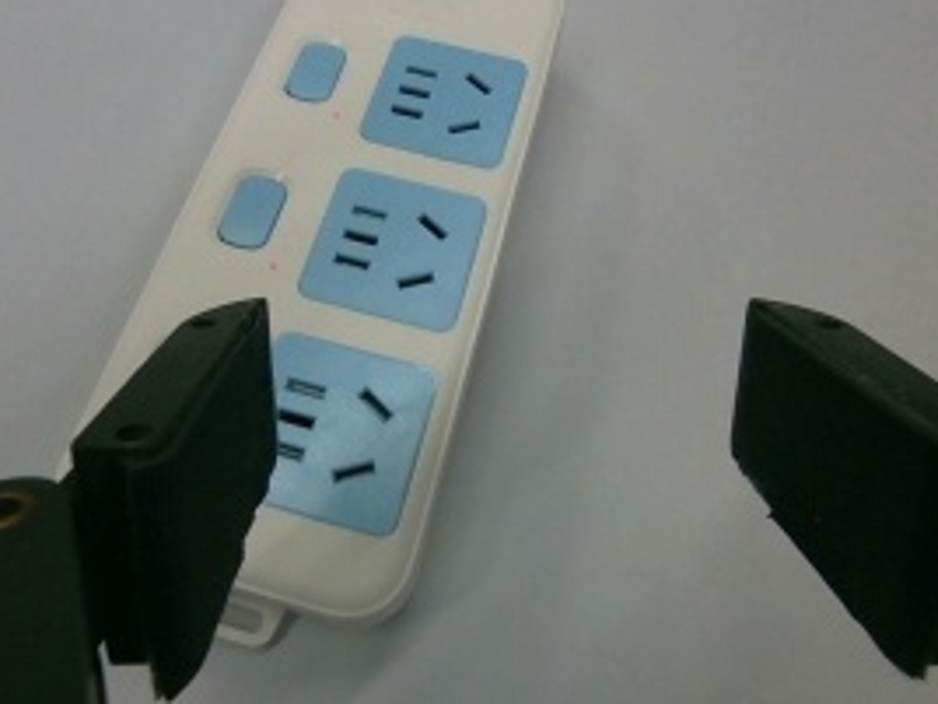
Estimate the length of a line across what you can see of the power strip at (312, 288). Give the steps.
Actual span ≈ 7.0 cm
Edge pixels: (165, 250), (476, 332)
Apparent span = √((476 - 165)² + (332 - 250)²) = 322 px
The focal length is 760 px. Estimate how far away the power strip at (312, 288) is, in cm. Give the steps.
Depth = focal length · actual span / apparent span = 760 · 7.0 / 322 = 16.5 cm
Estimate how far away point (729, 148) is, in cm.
21.7
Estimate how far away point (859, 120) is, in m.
0.223
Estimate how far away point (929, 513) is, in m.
0.069
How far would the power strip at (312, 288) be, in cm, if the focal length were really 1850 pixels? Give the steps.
Depth = focal length · actual span / apparent span = 1850 · 7.0 / 322 = 40.2 cm
